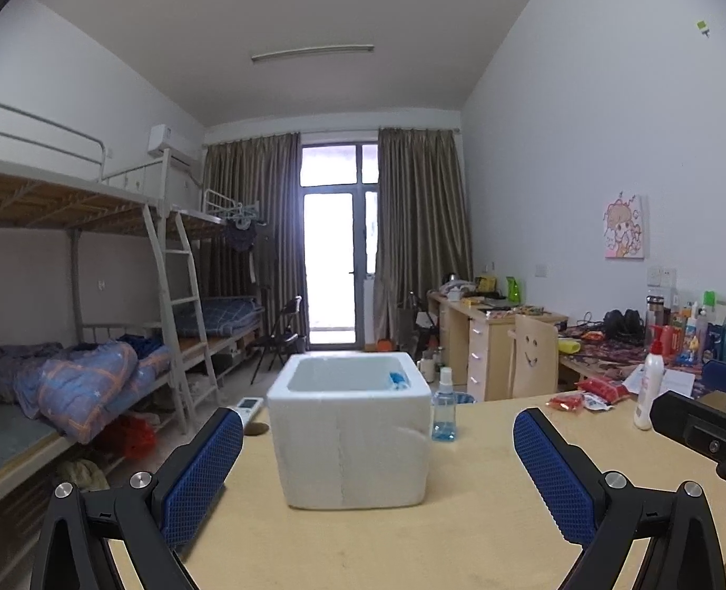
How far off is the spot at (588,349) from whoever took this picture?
Roughly 97.2 centimetres.
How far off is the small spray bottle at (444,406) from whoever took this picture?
Roughly 50.1 centimetres.
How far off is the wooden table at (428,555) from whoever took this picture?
Roughly 25.4 centimetres.
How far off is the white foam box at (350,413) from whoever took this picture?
Roughly 32.4 centimetres.
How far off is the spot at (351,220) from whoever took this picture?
Roughly 392.7 centimetres.
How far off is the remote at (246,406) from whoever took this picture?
Roughly 61.7 centimetres.
